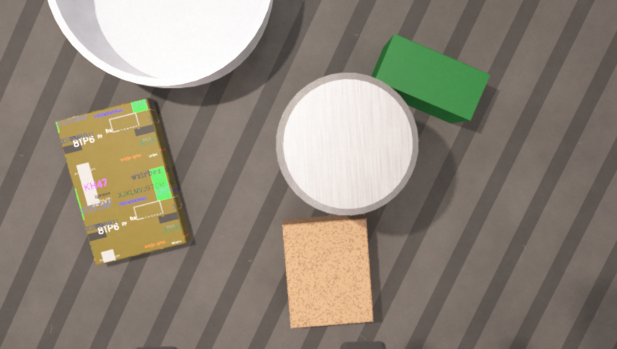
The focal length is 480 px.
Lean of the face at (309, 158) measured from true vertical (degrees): 90
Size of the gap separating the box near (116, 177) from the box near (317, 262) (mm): 69
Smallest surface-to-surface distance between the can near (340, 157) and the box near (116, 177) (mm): 82
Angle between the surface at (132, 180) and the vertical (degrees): 90
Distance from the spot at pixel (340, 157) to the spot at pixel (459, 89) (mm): 115
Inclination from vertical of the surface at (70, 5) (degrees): 5
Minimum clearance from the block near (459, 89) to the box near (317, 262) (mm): 86
